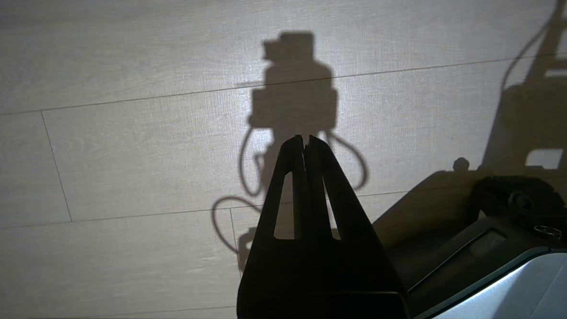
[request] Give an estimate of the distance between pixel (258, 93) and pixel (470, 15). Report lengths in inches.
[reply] approx. 13.1 in
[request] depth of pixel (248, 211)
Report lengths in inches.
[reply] approx. 21.1 in
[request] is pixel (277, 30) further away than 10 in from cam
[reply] yes
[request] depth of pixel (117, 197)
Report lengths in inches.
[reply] approx. 20.9 in
